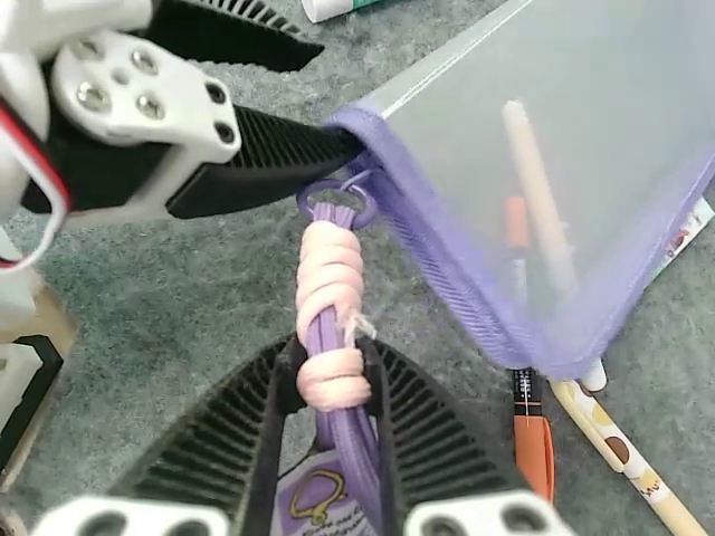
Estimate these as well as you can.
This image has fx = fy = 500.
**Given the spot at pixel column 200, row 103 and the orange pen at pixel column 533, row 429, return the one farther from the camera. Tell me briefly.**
Probably the orange pen at pixel column 533, row 429.

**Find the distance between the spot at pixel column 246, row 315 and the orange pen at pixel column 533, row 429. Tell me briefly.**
I'd say 133 millimeters.

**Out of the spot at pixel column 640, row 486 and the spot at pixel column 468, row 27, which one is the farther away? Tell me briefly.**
I think the spot at pixel column 468, row 27.

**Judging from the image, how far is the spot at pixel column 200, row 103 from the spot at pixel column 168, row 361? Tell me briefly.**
approx 138 millimeters

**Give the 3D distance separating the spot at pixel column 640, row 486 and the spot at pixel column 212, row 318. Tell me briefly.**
~197 millimeters

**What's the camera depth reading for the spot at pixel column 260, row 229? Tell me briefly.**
That's 236 millimeters.

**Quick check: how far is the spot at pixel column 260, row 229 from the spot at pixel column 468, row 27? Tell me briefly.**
Looks like 162 millimeters.

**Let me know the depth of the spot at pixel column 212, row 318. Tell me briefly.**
222 millimeters.

